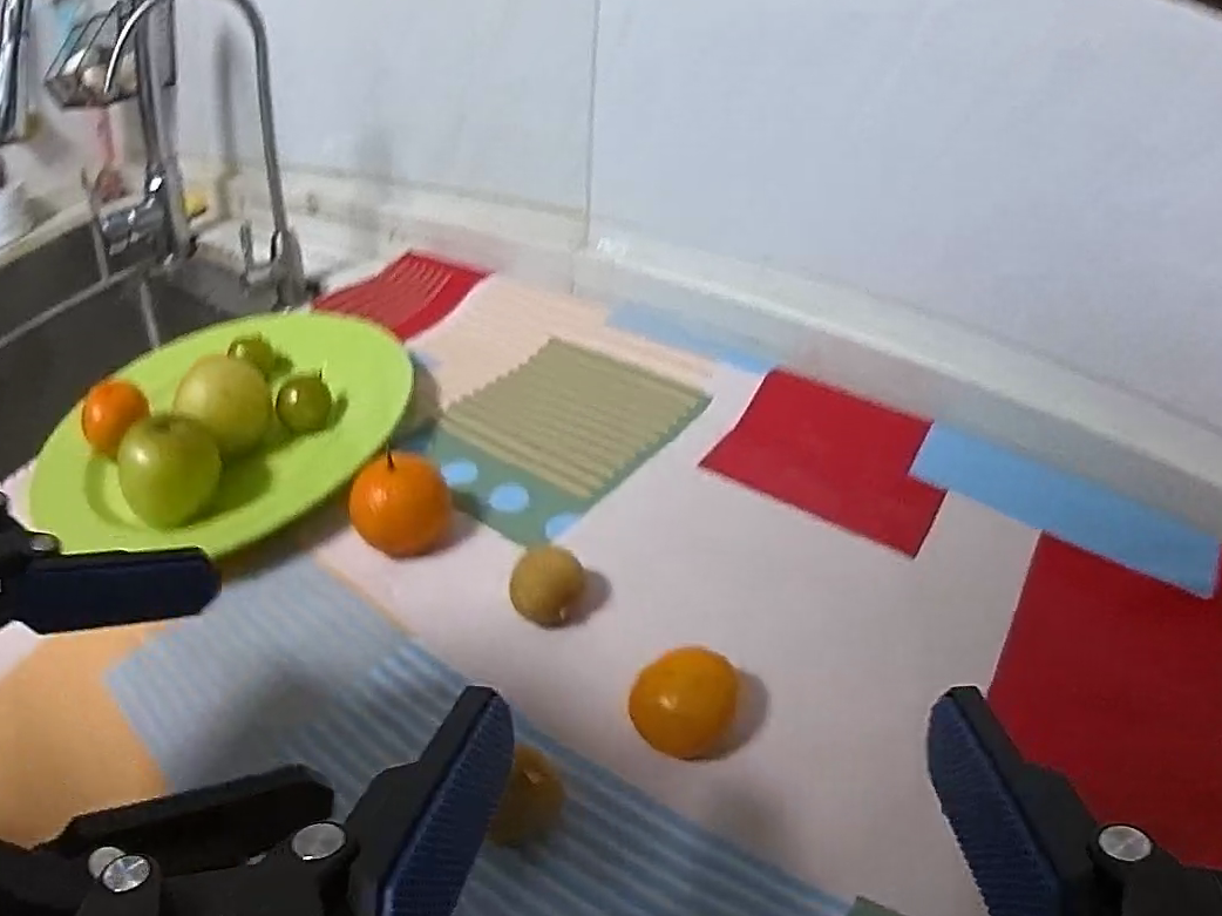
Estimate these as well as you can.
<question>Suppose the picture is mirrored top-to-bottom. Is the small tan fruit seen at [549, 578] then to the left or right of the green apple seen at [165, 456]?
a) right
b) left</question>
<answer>a) right</answer>
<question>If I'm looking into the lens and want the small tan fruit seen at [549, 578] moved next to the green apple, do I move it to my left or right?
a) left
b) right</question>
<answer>b) right</answer>
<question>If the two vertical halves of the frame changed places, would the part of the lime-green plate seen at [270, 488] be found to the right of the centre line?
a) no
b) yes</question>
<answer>b) yes</answer>
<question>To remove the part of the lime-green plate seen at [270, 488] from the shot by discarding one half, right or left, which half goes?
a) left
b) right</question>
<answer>a) left</answer>
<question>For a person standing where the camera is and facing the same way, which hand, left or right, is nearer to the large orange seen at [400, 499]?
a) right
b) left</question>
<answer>b) left</answer>
